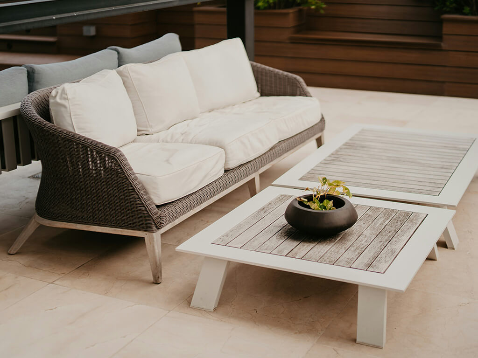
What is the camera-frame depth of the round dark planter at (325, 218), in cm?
230.5
